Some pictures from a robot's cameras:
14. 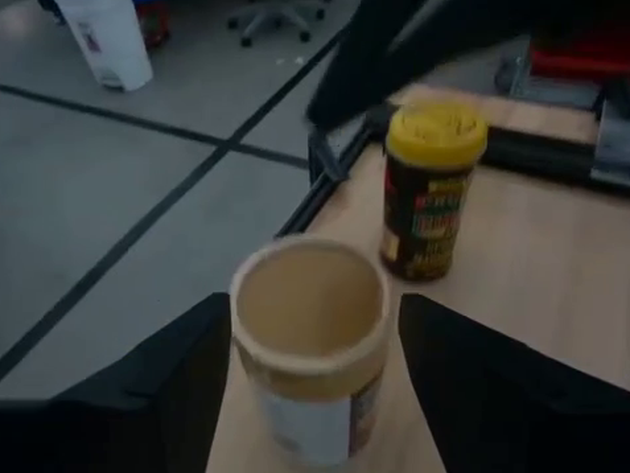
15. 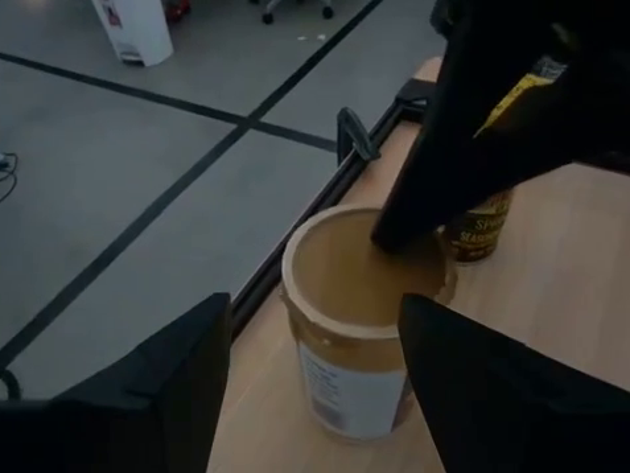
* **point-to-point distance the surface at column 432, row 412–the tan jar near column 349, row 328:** 4.7cm.
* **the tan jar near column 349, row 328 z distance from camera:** 13.5cm.
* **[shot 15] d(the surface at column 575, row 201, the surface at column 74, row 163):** 209.3cm.
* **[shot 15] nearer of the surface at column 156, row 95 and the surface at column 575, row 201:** The surface at column 575, row 201.
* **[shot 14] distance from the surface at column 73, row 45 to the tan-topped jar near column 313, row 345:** 367.7cm.
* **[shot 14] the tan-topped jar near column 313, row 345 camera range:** 18.1cm.
